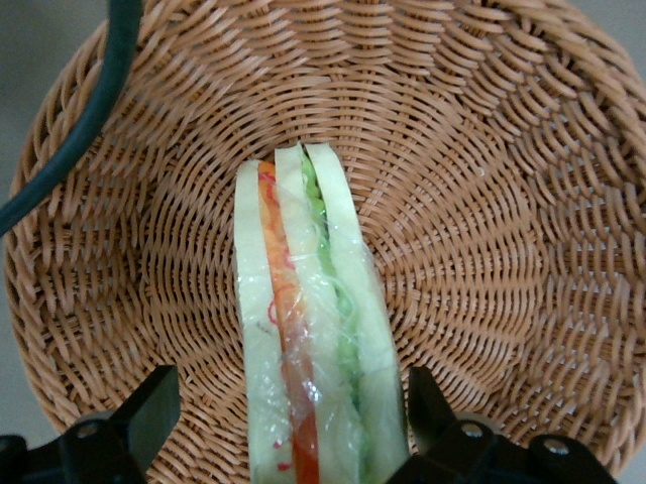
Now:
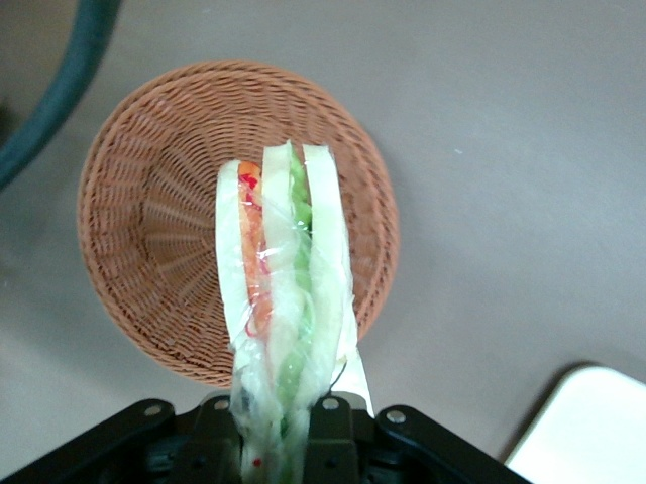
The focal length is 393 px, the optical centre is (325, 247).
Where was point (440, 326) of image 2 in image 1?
out of view
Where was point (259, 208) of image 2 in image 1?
moved
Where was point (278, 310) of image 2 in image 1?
moved
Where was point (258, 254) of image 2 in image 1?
moved
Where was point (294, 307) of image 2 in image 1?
moved
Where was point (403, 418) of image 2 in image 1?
on the gripper
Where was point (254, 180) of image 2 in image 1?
moved
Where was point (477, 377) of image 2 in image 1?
out of view
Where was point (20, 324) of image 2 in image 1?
out of view
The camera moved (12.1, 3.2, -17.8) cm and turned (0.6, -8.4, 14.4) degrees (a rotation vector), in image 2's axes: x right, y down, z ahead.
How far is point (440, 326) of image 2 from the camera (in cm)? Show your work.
Same point in image 1: out of view, so can't triangulate
Depth by eye ≈ 38.9 cm
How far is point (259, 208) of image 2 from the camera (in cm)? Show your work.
Same point in image 1: it moved, so can't triangulate
Depth by eye ≈ 14.7 cm
